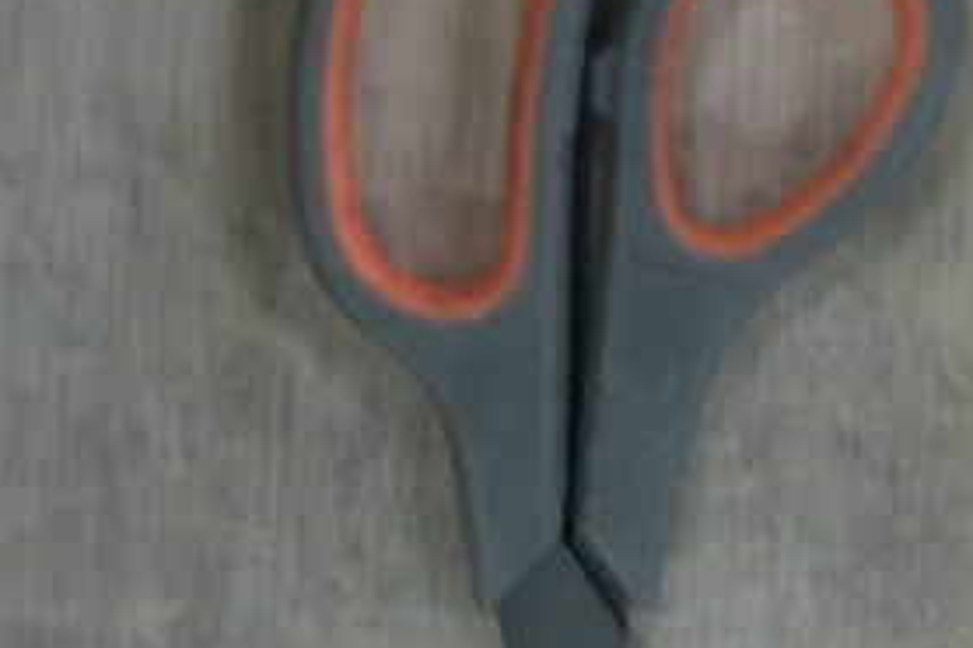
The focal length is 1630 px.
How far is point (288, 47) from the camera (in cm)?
19.7
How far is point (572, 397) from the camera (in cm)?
20.0
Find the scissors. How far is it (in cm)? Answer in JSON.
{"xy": [568, 355], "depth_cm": 19.6}
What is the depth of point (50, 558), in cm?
20.5
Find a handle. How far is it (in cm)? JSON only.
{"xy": [481, 338], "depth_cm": 19.4}
